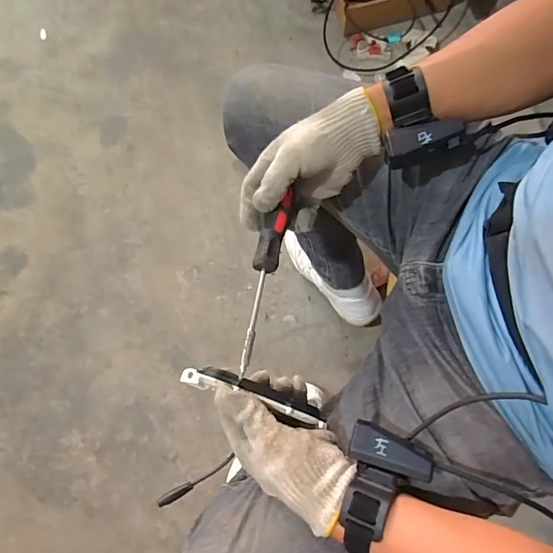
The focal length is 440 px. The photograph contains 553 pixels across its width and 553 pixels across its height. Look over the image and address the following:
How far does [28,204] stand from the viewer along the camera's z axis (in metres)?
0.965

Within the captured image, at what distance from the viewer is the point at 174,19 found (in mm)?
1048

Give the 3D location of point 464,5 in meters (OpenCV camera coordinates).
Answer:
(0.444, -0.646, 1.074)

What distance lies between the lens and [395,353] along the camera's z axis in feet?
1.556

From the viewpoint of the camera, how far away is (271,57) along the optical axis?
1.094 m

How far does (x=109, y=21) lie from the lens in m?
1.003

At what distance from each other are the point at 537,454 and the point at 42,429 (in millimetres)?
860

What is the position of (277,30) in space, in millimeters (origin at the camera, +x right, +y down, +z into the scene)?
(0, -598, 1079)

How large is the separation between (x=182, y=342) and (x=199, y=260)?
0.594ft

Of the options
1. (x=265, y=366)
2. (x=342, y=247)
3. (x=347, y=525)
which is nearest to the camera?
(x=347, y=525)

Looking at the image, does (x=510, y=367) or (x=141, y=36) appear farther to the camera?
(x=141, y=36)

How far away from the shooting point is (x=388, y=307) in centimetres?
49.2

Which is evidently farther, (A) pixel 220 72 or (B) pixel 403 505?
(A) pixel 220 72

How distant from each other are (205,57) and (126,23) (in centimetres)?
19.1

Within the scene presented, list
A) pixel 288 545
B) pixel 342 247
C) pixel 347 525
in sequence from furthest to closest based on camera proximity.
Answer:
pixel 342 247 → pixel 288 545 → pixel 347 525

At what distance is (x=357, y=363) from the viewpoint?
905mm

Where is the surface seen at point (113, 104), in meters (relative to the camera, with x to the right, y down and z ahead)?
(-0.378, -0.398, 1.016)

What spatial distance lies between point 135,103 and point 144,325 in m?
0.522

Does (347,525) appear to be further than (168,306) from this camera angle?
No

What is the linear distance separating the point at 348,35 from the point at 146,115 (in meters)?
0.516

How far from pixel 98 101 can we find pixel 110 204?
247 mm

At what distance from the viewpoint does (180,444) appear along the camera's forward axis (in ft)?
2.871

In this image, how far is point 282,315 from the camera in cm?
93.2
